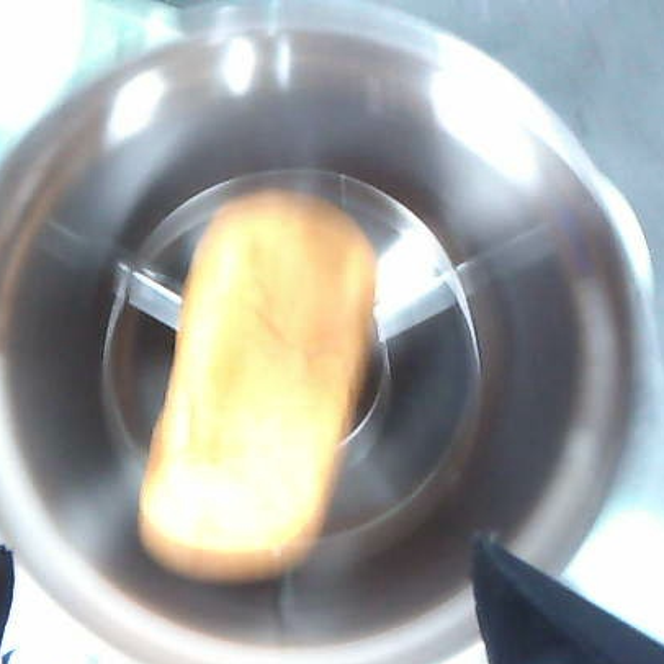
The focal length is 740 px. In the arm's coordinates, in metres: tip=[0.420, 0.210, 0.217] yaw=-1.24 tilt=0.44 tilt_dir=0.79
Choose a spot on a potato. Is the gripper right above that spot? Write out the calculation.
Potato: at (260, 385)
Spot straight below the gripper: (289, 522)
Gap right in the picture ≈ -0.006 m
Gap up in the picture ≈ 0.032 m
Picture right, in the arm's axes = (cos(yaw), sin(yaw)) = (cos(-1.24), sin(-1.24)) = (0.325, -0.946)
Picture up, in the arm's axes = (-sin(yaw), cos(yaw)) = (0.946, 0.325)
Move = gap right × picture right + gap up × picture up = -0.006 × (0.325, -0.946) + 0.032 × (0.946, 0.325) = (0.028, 0.016) m
Goal = tip + move = (0.420, 0.210) + (0.028, 0.016) = (0.448, 0.226) m
Length of the move = √(0.028² + 0.016²) = 0.032 m
Lined up (within 0.02 m)? 0.032 ≥ 0.02, so no
